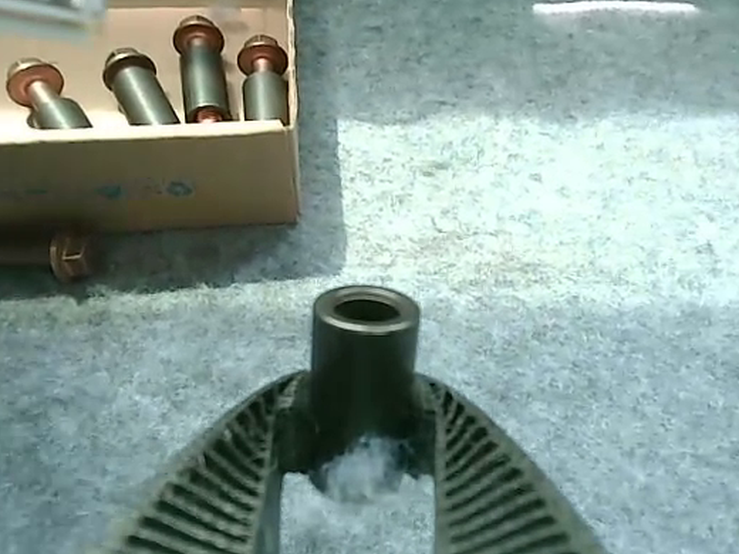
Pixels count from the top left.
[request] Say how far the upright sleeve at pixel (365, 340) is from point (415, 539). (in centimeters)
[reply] 11
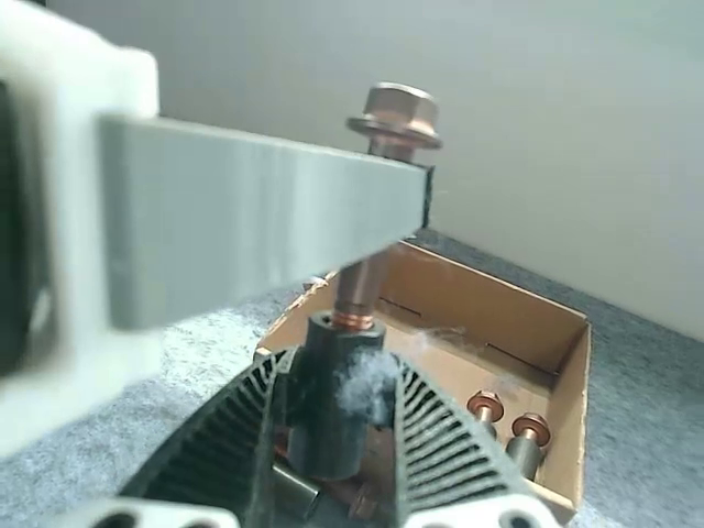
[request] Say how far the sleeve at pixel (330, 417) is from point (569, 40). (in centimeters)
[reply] 37
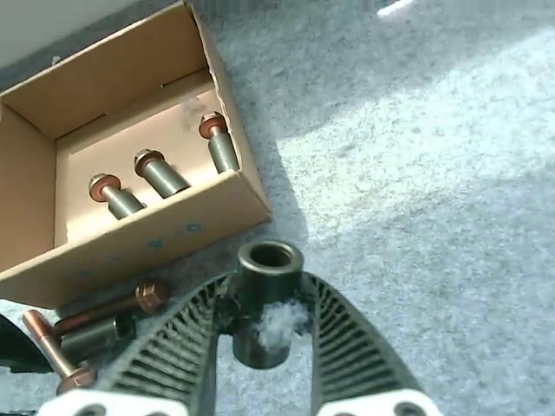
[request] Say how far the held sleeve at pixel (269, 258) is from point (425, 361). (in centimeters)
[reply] 10
